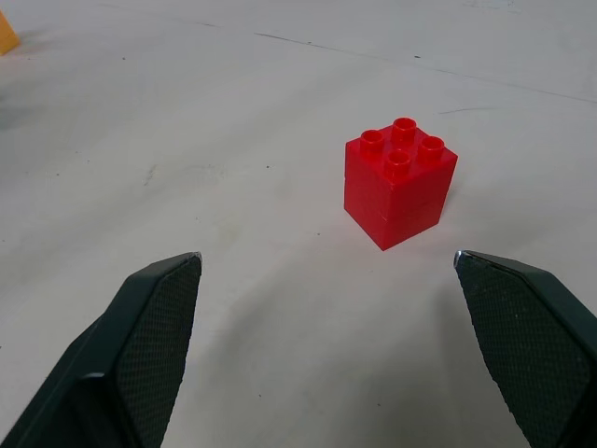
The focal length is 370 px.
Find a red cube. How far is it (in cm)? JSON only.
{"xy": [400, 193], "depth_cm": 13.0}
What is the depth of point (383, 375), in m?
0.113
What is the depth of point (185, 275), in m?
0.087
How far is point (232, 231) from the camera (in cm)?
16.3
